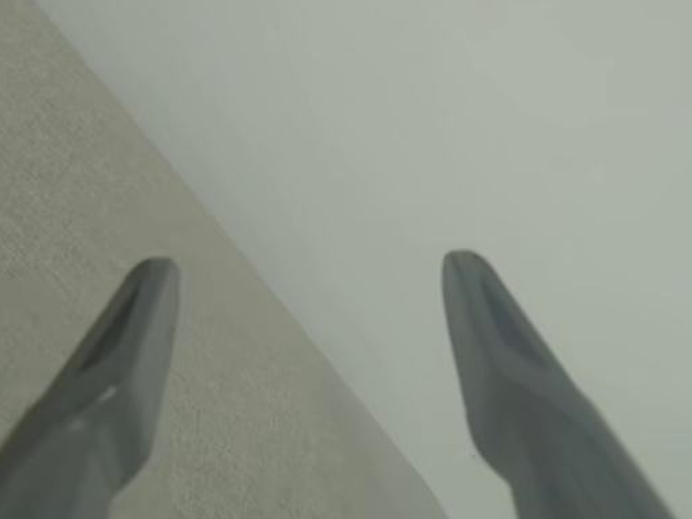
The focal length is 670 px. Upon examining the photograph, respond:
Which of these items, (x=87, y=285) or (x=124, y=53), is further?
(x=124, y=53)

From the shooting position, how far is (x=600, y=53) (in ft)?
2.003

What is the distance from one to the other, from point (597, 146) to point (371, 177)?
0.233 metres

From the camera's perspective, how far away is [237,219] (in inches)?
26.86

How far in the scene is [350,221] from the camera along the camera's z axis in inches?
27.49

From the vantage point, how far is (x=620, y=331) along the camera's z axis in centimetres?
85.6

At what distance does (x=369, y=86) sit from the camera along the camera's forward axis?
60.7 cm

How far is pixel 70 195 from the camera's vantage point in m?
0.312

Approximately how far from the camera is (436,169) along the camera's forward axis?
0.671m

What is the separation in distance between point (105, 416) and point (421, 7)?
0.548 m

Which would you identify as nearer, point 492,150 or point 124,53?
point 124,53

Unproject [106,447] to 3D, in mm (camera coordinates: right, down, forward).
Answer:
(-29, 23, 82)

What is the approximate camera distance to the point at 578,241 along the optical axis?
753 millimetres

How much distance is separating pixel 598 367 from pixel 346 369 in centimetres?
33.9

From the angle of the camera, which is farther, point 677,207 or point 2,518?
point 677,207

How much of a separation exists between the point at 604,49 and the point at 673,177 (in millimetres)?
185

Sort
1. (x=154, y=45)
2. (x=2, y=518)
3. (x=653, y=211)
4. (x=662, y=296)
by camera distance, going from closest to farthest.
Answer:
(x=2, y=518) → (x=154, y=45) → (x=653, y=211) → (x=662, y=296)

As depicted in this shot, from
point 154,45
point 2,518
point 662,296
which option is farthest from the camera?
point 662,296

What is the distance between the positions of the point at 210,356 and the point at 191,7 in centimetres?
32.1

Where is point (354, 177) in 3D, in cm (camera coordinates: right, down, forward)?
(0.8, -8.3, 66.6)

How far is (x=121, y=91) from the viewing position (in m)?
0.584

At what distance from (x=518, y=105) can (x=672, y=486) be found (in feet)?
2.586

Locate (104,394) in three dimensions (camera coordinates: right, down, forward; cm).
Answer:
(-2.9, 1.6, 8.1)
